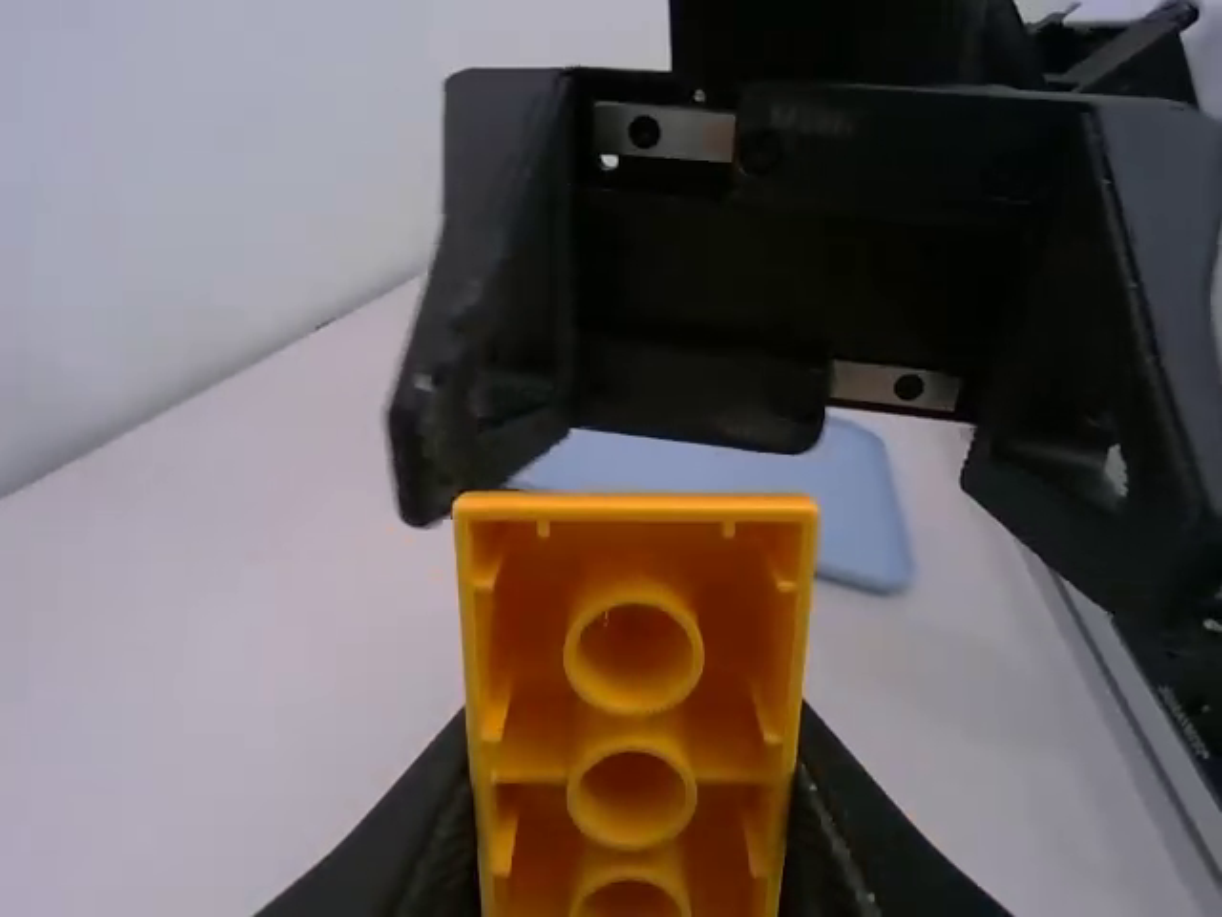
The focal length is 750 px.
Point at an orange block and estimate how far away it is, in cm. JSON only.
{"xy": [634, 625], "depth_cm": 7.2}
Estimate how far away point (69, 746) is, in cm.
30.9
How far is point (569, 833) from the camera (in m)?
0.07
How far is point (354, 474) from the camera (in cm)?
52.5
